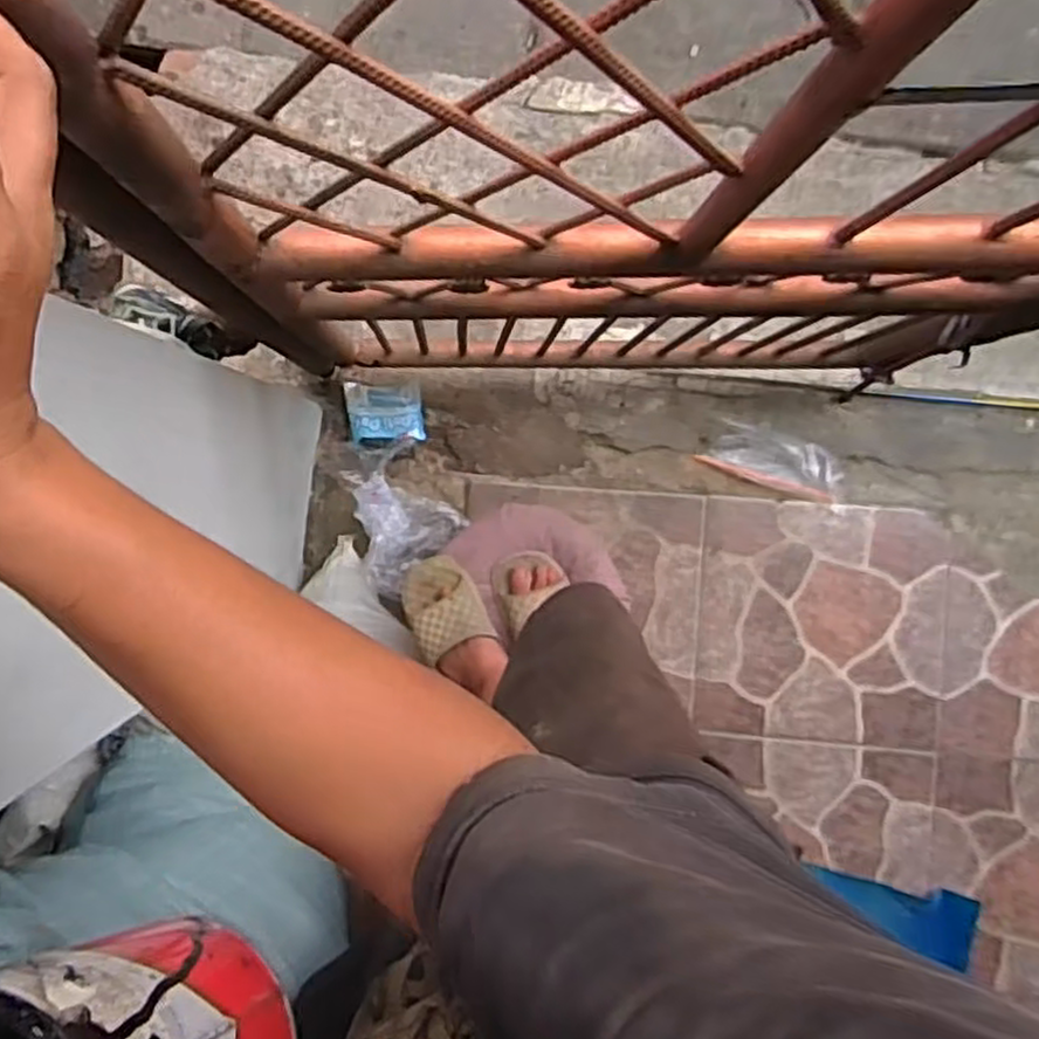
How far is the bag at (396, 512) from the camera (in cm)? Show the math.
Edge pixels: (351, 442), (392, 602)
True size ≈ 28.8 cm
Size in the image = √((392 − 351)² + (602 − 442)²) = 165 px
Focal length ≈ 850 px
Distance = focal length × true size / size in the image = 850 × 28.8 / 165 = 148.4 cm
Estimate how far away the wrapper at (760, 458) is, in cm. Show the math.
Edge pixels: (695, 455), (839, 501)
True size ≈ 26.4 cm
Size in the image = √((839 − 695)² + (501 − 455)²) = 151 px
Distance = focal length × true size / size in the image = 850 × 26.4 / 151 = 148.6 cm
